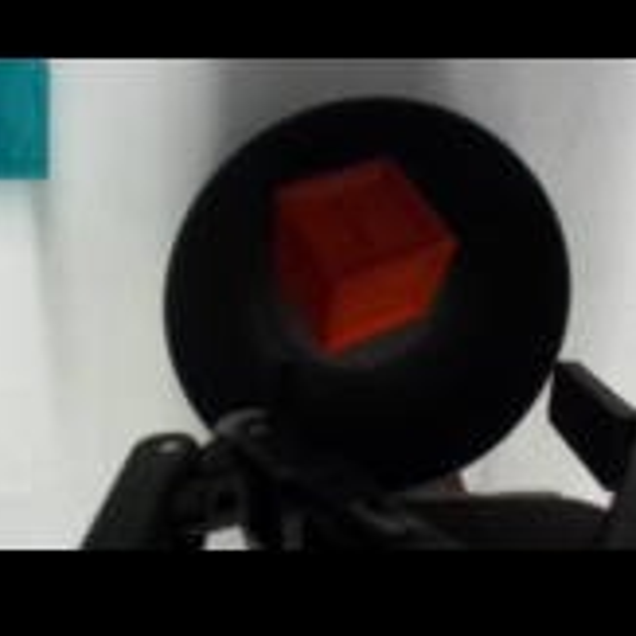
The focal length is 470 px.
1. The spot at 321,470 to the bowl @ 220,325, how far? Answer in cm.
15.3 cm
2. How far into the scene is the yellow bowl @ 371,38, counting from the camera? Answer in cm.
not in this picture
